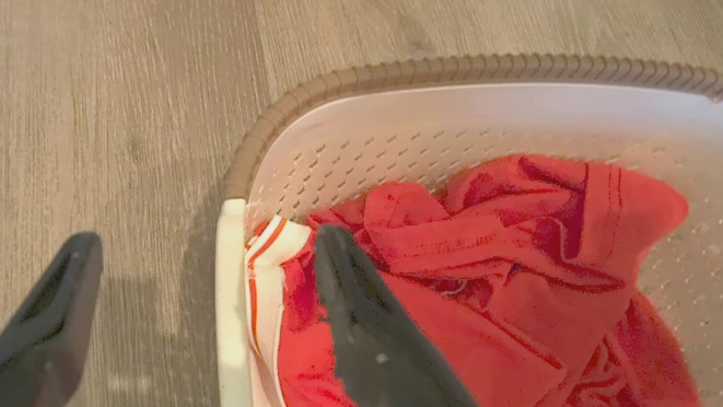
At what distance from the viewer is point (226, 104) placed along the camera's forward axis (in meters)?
0.377

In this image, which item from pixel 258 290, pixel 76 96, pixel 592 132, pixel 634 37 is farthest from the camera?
pixel 634 37

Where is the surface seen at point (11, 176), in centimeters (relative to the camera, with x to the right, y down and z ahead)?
(-22.7, -1.7, 31.2)

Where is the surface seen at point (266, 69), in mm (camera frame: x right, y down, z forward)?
(-70, -101, 396)

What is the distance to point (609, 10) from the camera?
0.525 metres

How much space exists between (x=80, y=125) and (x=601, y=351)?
350 mm

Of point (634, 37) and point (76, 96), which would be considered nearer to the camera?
point (76, 96)

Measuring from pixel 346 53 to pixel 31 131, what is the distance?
24.1 centimetres

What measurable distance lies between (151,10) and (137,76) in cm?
5.9

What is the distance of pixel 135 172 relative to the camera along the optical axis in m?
0.340

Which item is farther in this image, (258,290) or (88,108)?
(88,108)

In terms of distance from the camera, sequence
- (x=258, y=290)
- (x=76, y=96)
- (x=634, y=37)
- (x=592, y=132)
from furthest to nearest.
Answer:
(x=634, y=37), (x=76, y=96), (x=592, y=132), (x=258, y=290)

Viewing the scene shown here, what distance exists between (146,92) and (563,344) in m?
0.301

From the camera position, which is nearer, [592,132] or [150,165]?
[592,132]

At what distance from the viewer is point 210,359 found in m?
0.321

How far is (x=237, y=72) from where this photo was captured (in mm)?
388

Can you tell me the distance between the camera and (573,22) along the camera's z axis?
506mm

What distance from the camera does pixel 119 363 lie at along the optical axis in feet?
0.993

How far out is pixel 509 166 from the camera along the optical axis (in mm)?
331

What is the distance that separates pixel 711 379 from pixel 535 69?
0.201 meters

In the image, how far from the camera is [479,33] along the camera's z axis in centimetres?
47.1

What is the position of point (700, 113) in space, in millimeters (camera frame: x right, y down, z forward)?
(158, -44, 296)

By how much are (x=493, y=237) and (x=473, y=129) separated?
2.30 inches
